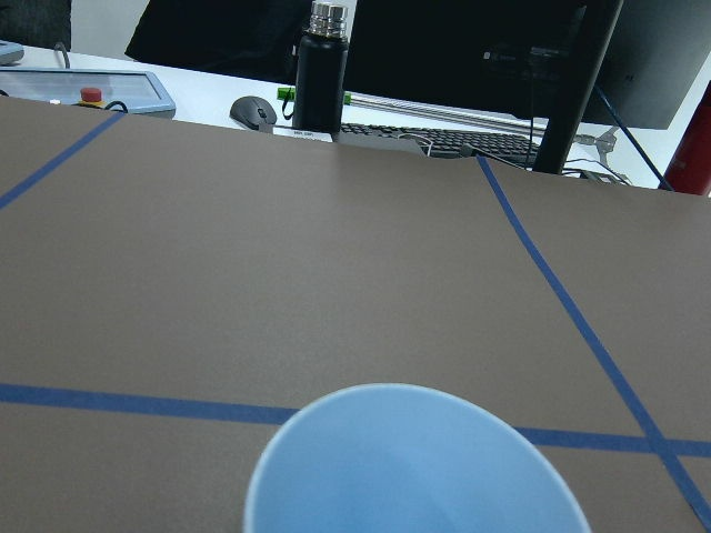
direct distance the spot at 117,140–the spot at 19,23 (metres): 1.019
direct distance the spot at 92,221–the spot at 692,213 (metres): 0.578
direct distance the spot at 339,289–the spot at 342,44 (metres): 0.445
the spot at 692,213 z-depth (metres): 0.549
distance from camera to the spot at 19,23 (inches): 47.0
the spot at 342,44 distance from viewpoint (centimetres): 65.9
